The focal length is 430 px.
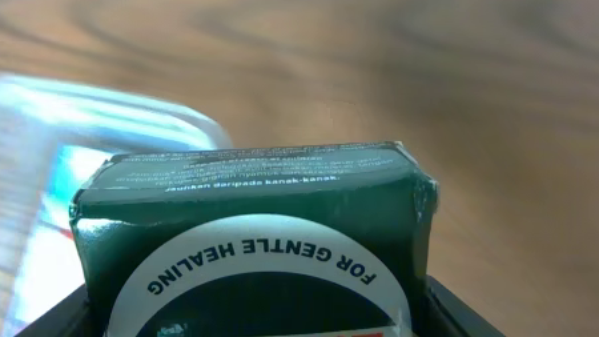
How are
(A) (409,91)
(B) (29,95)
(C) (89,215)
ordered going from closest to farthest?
(C) (89,215) < (B) (29,95) < (A) (409,91)

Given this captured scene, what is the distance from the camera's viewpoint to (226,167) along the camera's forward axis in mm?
79

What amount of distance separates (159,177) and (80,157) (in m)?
0.25

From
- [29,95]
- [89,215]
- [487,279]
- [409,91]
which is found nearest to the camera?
[89,215]

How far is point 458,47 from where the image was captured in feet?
1.00

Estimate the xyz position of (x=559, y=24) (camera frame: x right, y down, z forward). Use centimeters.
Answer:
(17.9, -10.0, 30.7)

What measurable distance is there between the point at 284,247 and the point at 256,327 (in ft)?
0.05

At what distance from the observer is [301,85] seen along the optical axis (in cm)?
30.6

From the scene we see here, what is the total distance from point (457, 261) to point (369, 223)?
0.23 metres

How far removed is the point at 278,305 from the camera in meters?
0.07

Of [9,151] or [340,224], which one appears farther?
[9,151]

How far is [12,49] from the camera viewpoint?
31.7cm

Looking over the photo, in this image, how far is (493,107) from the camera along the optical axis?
29.9cm

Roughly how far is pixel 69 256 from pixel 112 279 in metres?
0.26

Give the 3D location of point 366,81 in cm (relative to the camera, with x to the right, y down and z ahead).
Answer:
(4.6, -6.1, 30.4)

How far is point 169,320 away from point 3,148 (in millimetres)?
308

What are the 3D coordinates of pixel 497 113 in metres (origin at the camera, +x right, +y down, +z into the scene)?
(0.132, -0.037, 0.298)

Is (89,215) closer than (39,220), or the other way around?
(89,215)

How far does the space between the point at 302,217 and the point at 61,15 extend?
0.34 meters

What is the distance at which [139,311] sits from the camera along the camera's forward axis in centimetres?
7.1

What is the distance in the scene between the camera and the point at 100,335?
7.6 centimetres

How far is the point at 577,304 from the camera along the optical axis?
27.7 centimetres

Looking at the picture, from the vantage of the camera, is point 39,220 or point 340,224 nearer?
point 340,224
